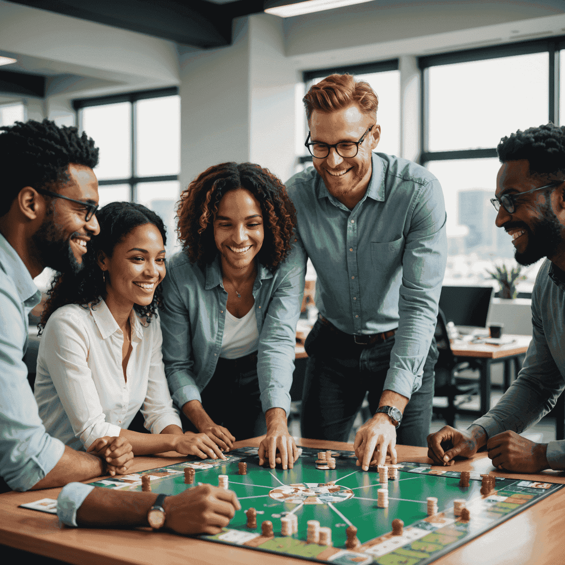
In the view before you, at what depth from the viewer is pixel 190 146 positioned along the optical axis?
7.45 metres

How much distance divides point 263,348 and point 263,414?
0.94ft

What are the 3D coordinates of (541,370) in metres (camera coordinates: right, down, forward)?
(0.77, 0.26, 2.01)

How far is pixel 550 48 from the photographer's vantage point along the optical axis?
6.35 meters

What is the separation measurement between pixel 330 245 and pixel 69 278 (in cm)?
88

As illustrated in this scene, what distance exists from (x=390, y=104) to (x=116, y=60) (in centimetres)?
294

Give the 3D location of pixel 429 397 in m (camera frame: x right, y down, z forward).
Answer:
(0.50, 0.39, 2.31)

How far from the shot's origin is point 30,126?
1644 millimetres

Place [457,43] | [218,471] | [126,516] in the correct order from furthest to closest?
[457,43], [218,471], [126,516]

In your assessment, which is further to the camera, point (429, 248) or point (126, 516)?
point (429, 248)

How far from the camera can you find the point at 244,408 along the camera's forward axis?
232 centimetres

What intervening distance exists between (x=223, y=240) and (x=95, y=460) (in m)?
0.78

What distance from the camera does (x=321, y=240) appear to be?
2.34 meters

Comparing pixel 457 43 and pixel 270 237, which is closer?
pixel 270 237

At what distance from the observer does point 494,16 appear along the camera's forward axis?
5.91m

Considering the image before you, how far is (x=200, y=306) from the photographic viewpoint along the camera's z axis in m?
2.21

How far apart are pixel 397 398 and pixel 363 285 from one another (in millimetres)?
472

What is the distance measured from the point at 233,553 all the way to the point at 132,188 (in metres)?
8.02

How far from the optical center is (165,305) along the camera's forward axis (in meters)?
2.23

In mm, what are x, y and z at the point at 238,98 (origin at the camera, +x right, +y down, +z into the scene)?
(-457, -1912, 6996)

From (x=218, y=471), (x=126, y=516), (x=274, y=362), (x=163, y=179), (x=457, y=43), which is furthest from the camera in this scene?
(x=163, y=179)

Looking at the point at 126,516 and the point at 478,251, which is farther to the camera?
the point at 478,251

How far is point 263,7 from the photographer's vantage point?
20.7 feet
